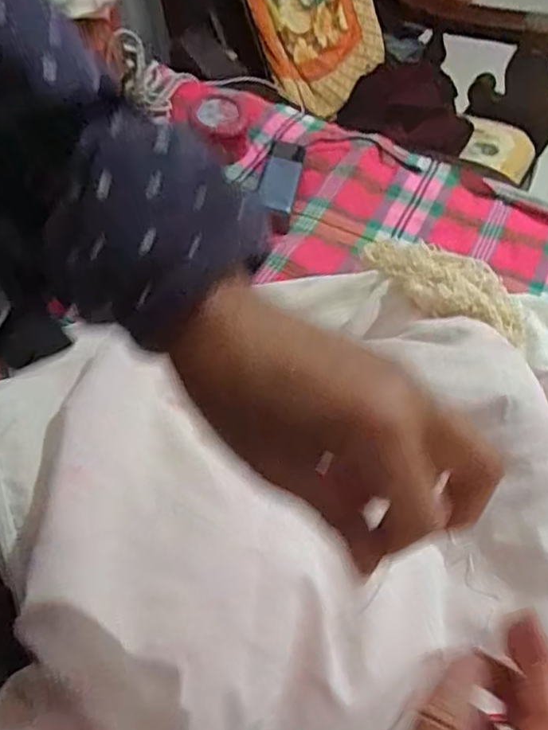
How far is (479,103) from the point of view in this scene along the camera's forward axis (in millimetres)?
1610

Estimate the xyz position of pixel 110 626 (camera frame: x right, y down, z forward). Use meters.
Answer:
(-0.082, 0.134, 0.268)

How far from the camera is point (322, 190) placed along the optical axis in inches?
35.68

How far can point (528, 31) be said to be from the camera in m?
1.55

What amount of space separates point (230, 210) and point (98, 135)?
4.7cm

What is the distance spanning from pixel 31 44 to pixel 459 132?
1.38m

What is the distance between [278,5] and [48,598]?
4.226 feet

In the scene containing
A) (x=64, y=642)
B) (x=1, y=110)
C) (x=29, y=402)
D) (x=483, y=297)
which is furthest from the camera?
(x=483, y=297)

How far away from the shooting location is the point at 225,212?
0.665 feet

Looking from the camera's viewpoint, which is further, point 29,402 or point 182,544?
point 29,402

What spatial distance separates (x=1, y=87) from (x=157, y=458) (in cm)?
24.8

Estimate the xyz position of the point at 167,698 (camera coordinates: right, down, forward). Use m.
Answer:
(-0.052, 0.165, 0.251)

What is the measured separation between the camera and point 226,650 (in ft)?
0.93

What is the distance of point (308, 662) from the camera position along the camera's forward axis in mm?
314

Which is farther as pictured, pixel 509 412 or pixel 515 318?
pixel 515 318

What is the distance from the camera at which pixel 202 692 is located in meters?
0.26

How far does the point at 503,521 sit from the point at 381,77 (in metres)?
1.33

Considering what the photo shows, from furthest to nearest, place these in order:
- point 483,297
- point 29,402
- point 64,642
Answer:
point 483,297 → point 29,402 → point 64,642

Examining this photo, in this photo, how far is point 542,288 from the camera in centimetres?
79.4

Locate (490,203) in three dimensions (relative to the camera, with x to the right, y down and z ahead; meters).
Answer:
(0.335, -0.231, 0.903)

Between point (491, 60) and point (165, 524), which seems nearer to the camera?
point (165, 524)

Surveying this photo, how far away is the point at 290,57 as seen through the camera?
126.1cm

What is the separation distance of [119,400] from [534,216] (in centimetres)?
72.1
